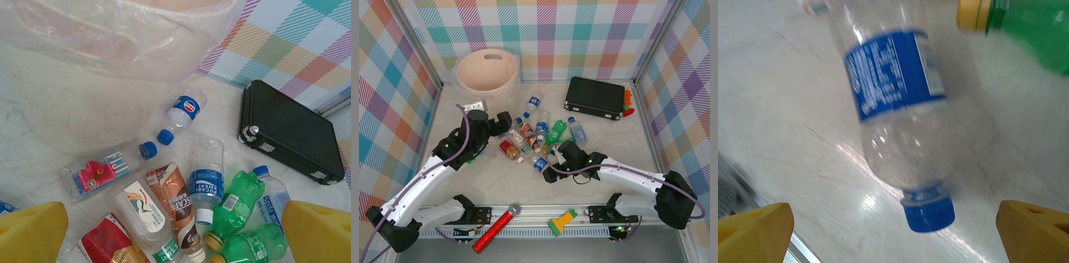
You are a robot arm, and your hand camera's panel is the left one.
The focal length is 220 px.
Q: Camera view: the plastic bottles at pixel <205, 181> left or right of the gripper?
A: Looks like right.
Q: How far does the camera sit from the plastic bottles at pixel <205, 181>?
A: Estimated at 15.0 inches.
